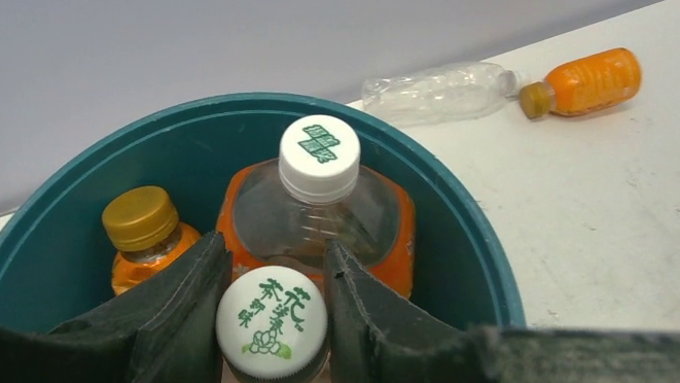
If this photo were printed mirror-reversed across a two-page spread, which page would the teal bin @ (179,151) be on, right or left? right
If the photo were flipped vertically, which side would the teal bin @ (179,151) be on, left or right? left
